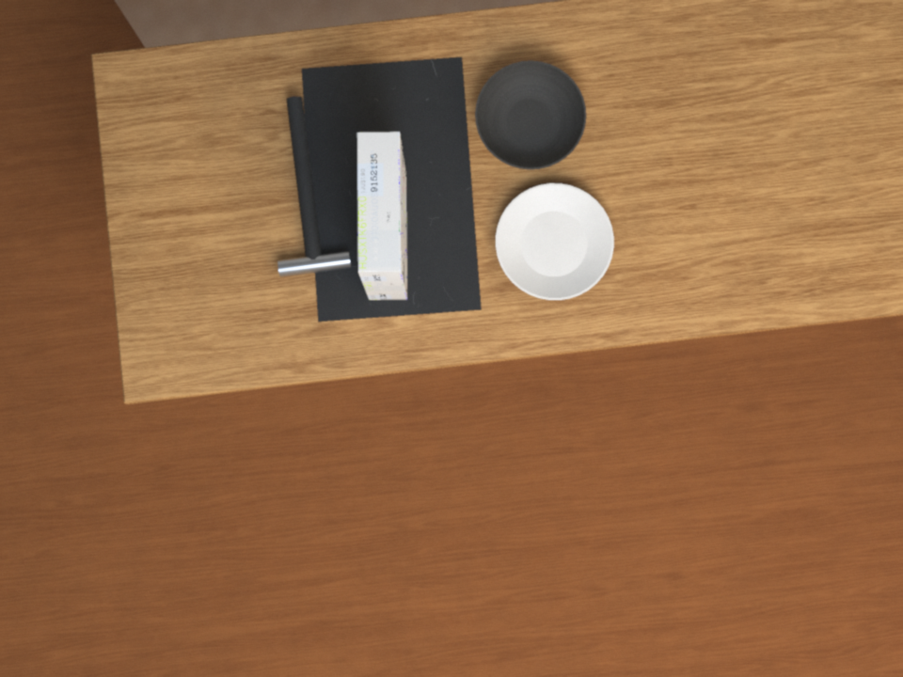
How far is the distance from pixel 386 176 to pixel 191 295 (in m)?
0.447

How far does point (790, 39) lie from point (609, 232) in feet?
1.391

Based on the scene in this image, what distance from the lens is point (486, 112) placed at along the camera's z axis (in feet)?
8.803

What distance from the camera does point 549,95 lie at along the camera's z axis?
2.699 meters

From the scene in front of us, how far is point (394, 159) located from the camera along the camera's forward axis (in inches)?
94.39

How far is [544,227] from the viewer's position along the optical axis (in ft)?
8.792

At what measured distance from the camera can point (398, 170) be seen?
94.32 inches

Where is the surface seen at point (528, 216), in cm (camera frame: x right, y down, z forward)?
(11.9, -18.8, 267.9)

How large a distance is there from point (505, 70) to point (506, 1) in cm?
70.6

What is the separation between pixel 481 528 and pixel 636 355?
0.469 m

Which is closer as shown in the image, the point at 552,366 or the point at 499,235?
the point at 499,235

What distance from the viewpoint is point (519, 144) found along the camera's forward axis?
2.694m

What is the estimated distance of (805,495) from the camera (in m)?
3.465

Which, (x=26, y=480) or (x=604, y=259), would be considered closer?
(x=604, y=259)

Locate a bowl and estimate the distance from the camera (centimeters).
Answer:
[530, 115], 269.9 centimeters

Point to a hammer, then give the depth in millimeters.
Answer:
[307,204], 2662 millimeters

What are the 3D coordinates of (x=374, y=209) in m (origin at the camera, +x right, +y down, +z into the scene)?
(-0.106, -0.179, 2.390)

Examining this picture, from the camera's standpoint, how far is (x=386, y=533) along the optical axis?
11.354 ft
